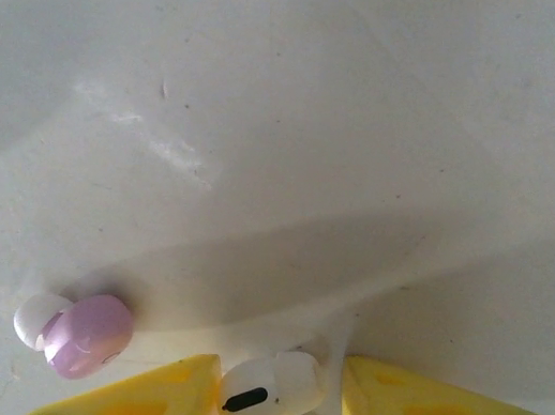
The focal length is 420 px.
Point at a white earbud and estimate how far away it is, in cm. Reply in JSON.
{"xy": [261, 394], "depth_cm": 8.0}
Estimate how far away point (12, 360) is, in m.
0.113
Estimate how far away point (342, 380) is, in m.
0.092
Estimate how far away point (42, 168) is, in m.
0.083
